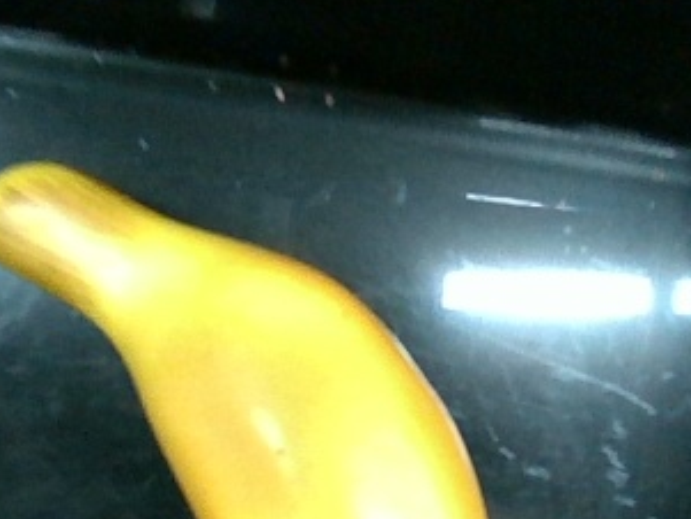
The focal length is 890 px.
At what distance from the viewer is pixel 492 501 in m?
0.145

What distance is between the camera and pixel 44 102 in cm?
14.4

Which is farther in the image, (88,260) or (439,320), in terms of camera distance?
(439,320)

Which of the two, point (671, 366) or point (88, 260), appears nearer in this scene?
point (88, 260)

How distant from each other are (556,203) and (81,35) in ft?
0.261

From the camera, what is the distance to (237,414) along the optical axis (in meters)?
0.114

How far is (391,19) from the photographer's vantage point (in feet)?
0.410

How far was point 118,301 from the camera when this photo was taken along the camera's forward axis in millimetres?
122

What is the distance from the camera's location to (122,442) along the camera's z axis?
140 mm

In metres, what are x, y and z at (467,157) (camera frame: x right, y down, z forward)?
(0.020, -0.016, 0.150)

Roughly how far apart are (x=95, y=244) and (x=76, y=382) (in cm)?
2.8

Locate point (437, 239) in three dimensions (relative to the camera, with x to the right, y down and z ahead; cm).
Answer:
(1.5, -0.3, 14.8)

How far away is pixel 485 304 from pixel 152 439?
5.8 centimetres

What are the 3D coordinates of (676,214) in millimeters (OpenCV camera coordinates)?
(57, -8, 152)

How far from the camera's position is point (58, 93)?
144mm

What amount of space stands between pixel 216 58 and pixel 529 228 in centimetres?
5.7

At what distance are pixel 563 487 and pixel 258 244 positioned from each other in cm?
6.5

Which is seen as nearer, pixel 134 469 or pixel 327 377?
pixel 327 377

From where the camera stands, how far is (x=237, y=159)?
0.146m

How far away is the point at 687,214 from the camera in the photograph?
152 mm

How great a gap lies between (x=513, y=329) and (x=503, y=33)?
4.9cm
